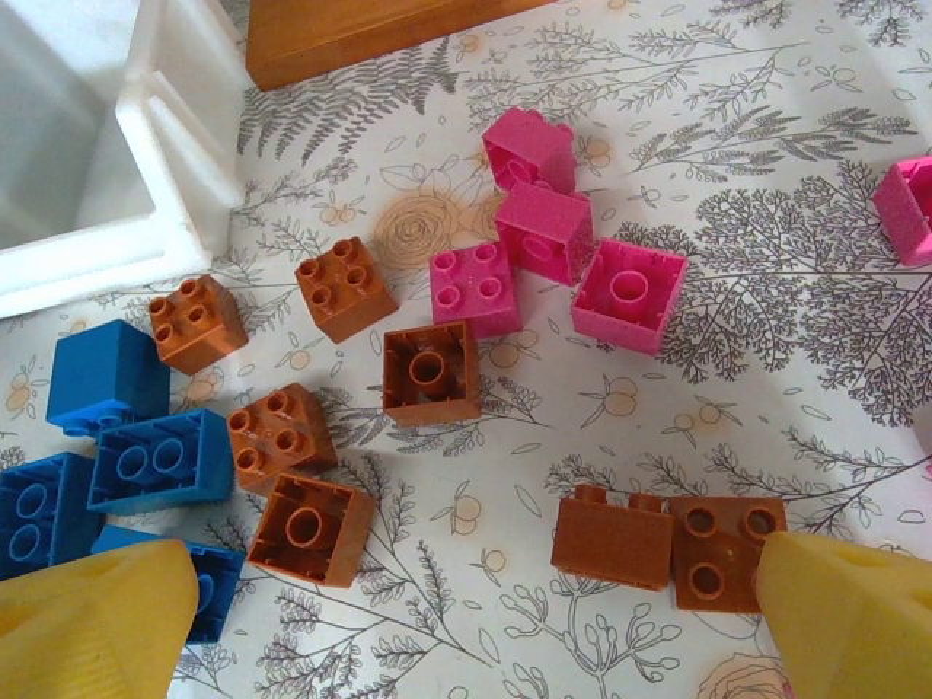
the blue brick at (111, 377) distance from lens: 22.5 cm
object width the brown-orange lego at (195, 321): 3.9 cm
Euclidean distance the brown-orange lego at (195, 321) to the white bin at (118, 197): 12.9 cm
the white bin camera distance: 31.5 cm
